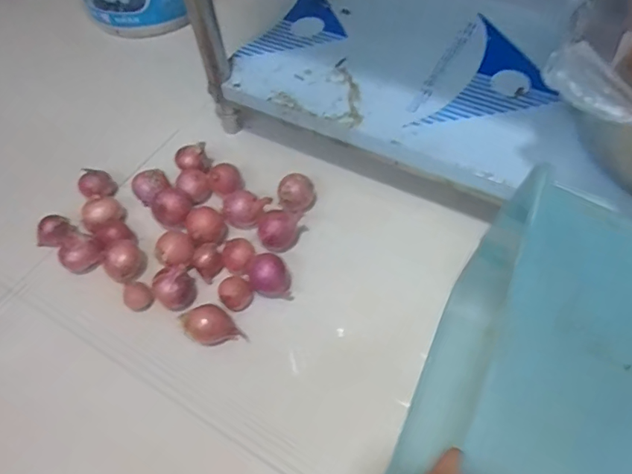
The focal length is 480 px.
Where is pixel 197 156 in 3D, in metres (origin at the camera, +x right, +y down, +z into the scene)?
(-0.185, -0.126, 0.756)

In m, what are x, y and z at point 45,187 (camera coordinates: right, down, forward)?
(-0.636, -0.116, 1.131)

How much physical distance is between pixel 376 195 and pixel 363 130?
3.66 inches

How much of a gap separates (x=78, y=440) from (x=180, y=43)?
3.016 feet

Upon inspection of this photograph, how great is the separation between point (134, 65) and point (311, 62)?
1.806 ft

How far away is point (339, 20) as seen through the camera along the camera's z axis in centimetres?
82.1

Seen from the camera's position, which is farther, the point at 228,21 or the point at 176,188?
the point at 228,21

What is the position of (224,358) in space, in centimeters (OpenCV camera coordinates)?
(-11.3, 15.0, 59.7)

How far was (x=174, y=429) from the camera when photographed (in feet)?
1.792

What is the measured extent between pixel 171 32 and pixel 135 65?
114mm

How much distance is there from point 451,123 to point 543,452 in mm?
422

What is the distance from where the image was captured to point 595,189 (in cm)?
58.9

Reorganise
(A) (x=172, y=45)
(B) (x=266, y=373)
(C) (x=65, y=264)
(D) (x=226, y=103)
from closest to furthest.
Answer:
(B) (x=266, y=373) < (C) (x=65, y=264) < (D) (x=226, y=103) < (A) (x=172, y=45)

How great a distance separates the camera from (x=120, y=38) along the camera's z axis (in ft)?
3.419

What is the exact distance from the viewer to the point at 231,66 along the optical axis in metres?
0.748

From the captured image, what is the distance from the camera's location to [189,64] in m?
1.177

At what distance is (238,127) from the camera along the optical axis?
831 mm

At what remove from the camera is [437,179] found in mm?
632

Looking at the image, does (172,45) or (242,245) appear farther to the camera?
(172,45)

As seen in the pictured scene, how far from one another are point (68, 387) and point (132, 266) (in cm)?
19.7

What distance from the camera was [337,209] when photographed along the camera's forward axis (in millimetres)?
677

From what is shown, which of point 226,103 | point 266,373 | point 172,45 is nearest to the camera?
point 266,373

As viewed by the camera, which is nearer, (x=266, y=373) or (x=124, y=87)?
(x=266, y=373)
